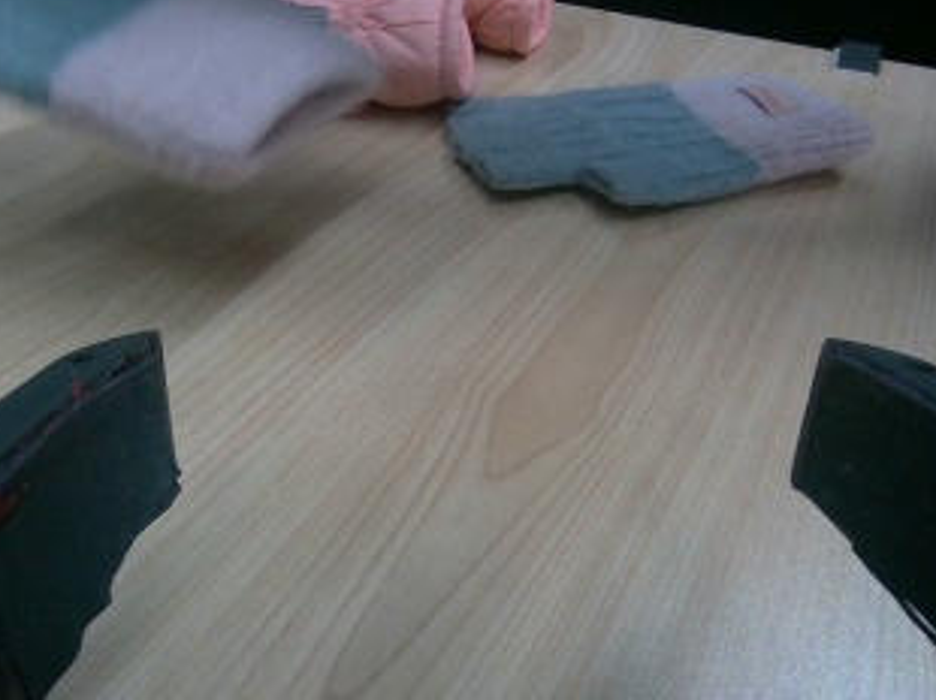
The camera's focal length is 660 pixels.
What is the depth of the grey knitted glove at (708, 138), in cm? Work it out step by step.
Physical span: about 16.7 cm
Edges: (462, 162), (868, 124)
Apparent span = sqrt((868 - 462)^2 + (162 - 124)^2) = 408 px
Depth = focal length * physical span / apparent span = 660 * 16.7 / 408 = 27.0 cm
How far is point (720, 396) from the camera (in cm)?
17.3
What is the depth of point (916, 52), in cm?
39.3
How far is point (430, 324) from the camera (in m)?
0.195
